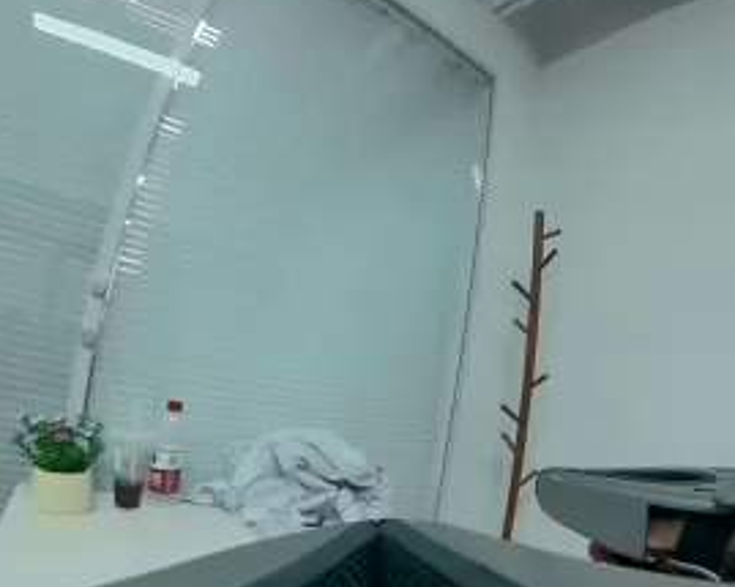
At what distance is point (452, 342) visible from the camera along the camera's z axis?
1.375 m

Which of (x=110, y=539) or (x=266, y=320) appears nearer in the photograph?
(x=110, y=539)

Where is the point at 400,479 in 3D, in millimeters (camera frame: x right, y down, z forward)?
(100, 586, 1219)

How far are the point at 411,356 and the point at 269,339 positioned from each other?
1.528 feet

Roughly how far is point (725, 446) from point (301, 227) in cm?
130.4

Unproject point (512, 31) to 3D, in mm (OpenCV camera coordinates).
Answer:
(659, -1230, 1678)

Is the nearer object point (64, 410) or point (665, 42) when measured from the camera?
point (64, 410)

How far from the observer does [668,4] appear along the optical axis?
1265mm

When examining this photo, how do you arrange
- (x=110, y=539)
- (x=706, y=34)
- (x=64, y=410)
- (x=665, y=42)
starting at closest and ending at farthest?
(x=110, y=539) < (x=64, y=410) < (x=706, y=34) < (x=665, y=42)

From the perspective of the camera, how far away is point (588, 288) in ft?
4.268

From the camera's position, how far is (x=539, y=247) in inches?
50.47

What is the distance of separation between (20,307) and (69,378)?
7.07 inches

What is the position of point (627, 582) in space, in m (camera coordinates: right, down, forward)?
(0.052, 0.058, 0.063)

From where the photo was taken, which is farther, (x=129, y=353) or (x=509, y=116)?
(x=509, y=116)

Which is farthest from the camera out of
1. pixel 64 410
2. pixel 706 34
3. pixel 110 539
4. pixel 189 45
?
pixel 706 34

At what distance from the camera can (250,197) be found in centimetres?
101.5

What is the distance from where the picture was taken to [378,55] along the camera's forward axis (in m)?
1.274

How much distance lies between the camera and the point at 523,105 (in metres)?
1.662

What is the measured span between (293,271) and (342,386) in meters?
0.345

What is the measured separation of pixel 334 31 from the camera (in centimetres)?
118.1

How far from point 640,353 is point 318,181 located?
1.093 m

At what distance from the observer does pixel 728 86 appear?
3.392 feet

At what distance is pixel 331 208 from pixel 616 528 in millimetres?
1073
